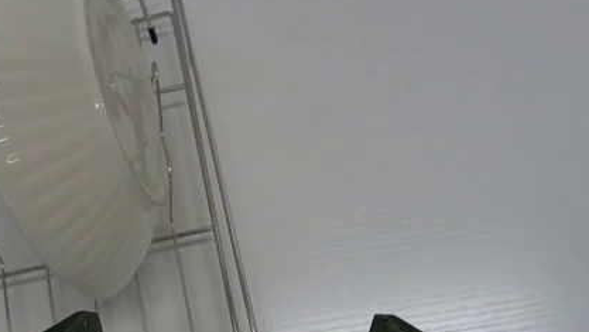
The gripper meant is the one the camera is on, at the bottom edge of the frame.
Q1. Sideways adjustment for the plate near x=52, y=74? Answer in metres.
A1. 0.073 metres to the left

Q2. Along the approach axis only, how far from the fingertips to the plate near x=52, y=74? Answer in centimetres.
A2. 12.1 centimetres

